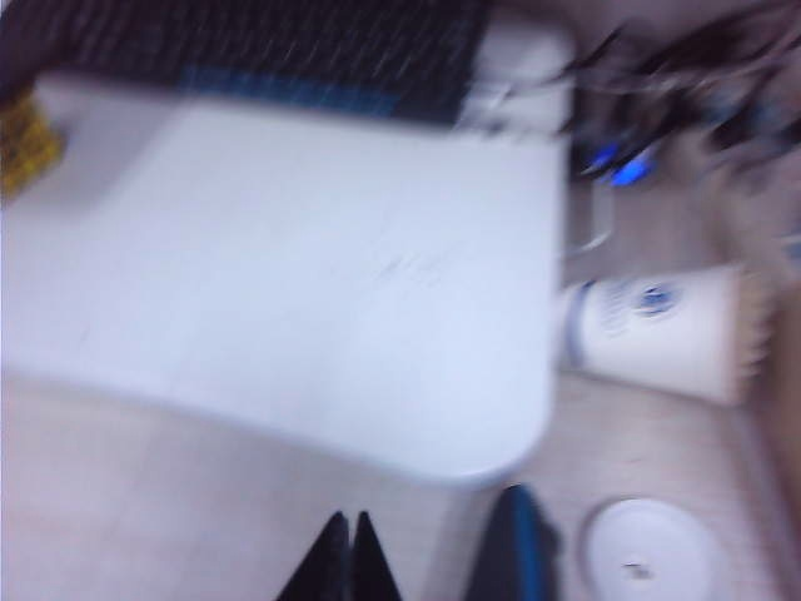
Could you tell me the width of the white cup (meters)? -> I'd put it at 0.062 m.
How far is the white cup at (657, 331) to the white round lid at (643, 551) (meters)? -> Roughly 0.114 m.
